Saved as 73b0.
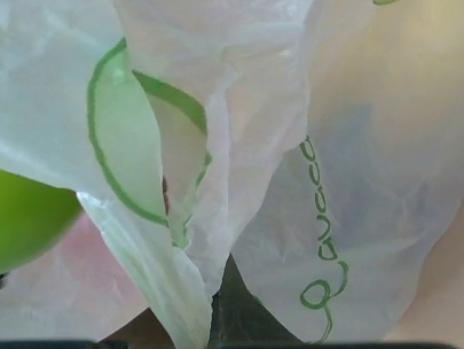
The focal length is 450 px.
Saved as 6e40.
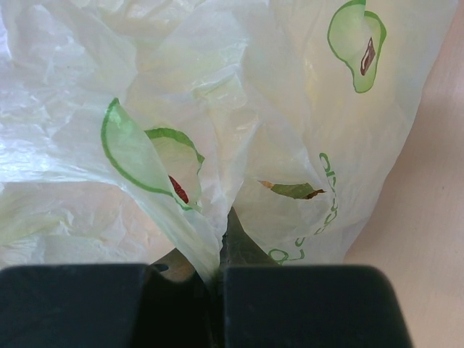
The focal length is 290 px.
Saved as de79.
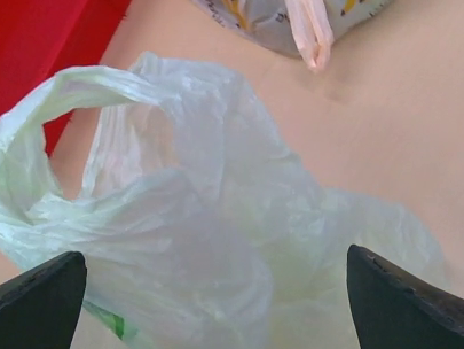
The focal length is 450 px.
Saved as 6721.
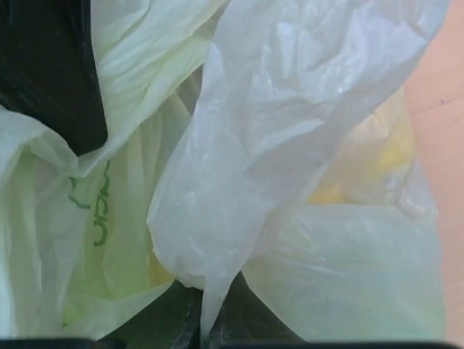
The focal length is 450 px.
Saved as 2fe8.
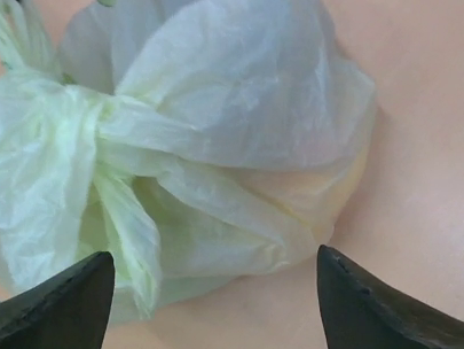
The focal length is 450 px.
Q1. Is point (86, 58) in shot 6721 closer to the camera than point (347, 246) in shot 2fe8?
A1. Yes

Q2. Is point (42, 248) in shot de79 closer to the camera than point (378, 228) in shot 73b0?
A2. Yes

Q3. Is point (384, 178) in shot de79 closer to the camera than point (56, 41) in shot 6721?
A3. No

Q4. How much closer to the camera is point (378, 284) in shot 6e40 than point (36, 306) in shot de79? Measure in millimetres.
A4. 77

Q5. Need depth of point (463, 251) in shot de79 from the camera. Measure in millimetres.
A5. 381

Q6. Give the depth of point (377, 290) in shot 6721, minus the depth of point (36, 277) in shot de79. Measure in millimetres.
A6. 93

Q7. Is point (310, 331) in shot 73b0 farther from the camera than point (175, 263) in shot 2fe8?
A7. No

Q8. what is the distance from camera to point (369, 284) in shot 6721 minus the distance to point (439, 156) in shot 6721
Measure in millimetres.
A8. -68

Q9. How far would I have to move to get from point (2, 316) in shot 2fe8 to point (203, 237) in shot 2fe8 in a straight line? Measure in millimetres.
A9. 171

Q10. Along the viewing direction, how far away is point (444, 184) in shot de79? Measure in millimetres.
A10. 401

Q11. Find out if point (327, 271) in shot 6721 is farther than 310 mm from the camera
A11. No

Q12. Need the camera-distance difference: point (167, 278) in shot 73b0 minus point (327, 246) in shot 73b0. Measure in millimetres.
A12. -132

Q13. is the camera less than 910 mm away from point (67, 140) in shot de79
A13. Yes

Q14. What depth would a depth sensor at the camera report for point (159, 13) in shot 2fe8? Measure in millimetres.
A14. 277

